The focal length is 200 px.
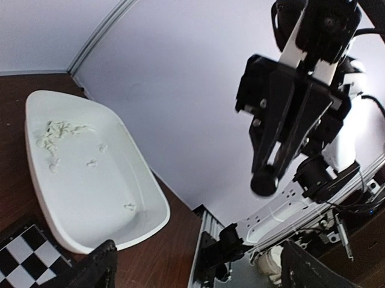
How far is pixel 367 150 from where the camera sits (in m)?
0.565

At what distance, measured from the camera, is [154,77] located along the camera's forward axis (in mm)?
617

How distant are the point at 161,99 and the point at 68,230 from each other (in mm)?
476

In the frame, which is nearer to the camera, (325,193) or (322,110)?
(322,110)

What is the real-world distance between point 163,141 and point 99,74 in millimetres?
341

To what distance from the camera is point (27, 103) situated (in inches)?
10.84

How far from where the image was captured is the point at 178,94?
62.3 centimetres

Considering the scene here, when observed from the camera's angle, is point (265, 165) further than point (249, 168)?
No

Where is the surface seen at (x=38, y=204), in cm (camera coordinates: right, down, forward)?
(-27.4, 9.5, 26.4)

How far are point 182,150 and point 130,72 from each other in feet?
1.050

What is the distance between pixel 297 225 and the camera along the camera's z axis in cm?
68.0

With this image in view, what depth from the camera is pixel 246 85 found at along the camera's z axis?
184 millimetres

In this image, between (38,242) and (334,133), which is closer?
(334,133)

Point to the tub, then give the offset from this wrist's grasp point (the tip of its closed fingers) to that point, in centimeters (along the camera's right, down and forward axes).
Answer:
(150, 225), offset (-9.9, 10.7, 30.2)

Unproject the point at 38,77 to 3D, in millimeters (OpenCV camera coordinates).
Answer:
(-460, -210, 436)

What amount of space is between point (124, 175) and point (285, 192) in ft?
1.287

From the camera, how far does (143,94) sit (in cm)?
63.7

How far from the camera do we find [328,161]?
14.31 inches
